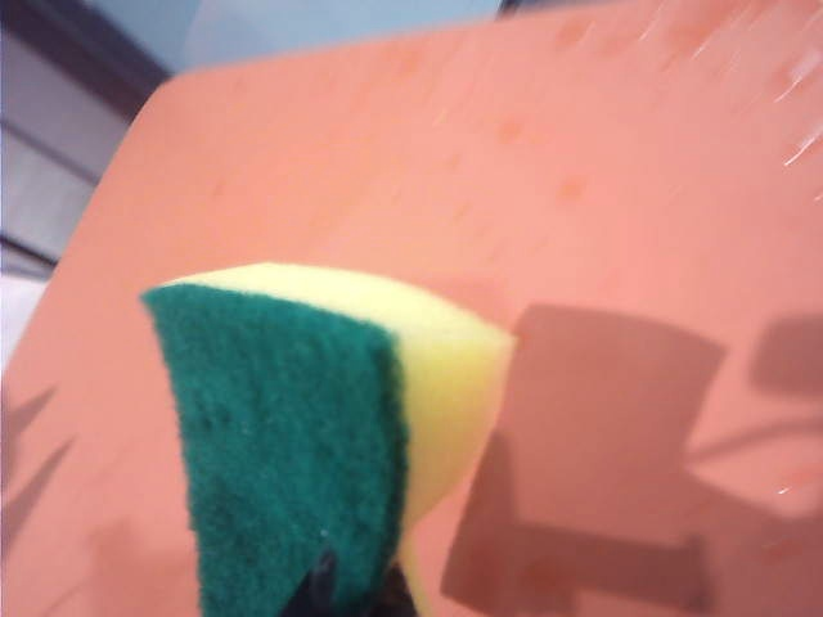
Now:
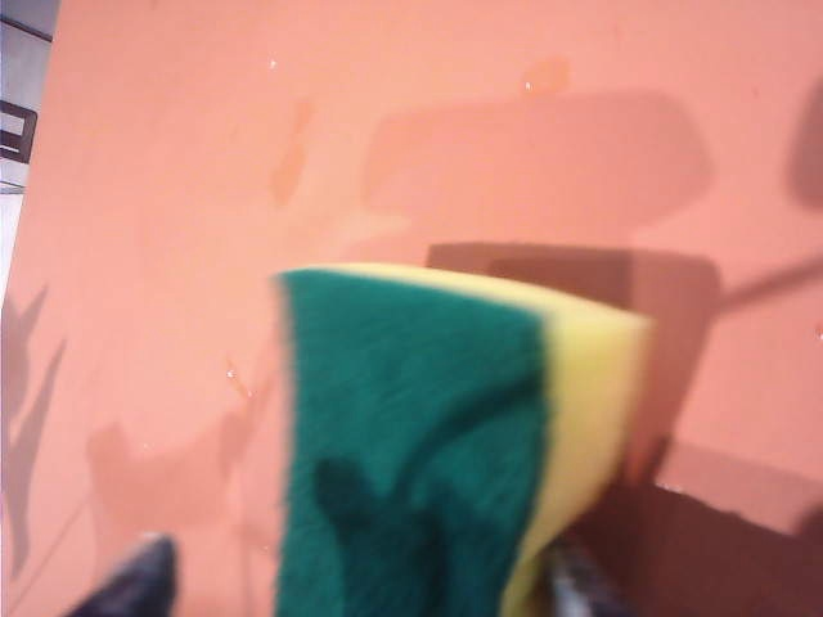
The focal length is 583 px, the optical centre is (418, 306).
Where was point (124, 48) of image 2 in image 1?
[176, 207]
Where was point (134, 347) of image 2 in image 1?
[156, 454]
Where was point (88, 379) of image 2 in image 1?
[97, 477]
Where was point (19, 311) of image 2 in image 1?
[14, 405]
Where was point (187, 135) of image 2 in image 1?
hidden
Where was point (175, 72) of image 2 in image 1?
[229, 242]
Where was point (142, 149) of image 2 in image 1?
hidden
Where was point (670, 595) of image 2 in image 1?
out of view
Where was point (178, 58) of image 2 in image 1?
[233, 232]
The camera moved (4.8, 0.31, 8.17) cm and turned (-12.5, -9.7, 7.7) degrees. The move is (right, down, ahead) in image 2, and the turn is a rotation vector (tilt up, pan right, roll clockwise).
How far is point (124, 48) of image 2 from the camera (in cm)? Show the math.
In image 1: (176, 207)
Lens distortion: small
Without the rotation = (176, 207) rotated by (12.5, 9.7, -7.7) degrees = (256, 107)
Disparity in x = 256 - 124 = 132 px
Pixels from centre = 256 - 418 = -162 px
Depth = (focal length * move right - pixels from centre * move ahead) / disparity = (583 * 4.8 - (-162) * 8.17) / 132 = (2798.4 - (-1323.54)) / 132 = 4121.94 / 132 = 31.2 cm
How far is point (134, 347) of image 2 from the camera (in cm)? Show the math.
In image 1: (156, 454)
Lens distortion: small
Without the rotation = (156, 454) rotated by (12.5, 9.7, -7.7) degrees = (286, 344)
Disparity in x = 286 - 134 = 152 px
Pixels from centre = 286 - 418 = -132 px
Depth = (focal length * move right - pixels from centre * move ahead) / disparity = (583 * 4.8 - (-132) * 8.17) / 152 = (2798.4 - (-1078.44)) / 152 = 3876.84 / 152 = 25.5 cm
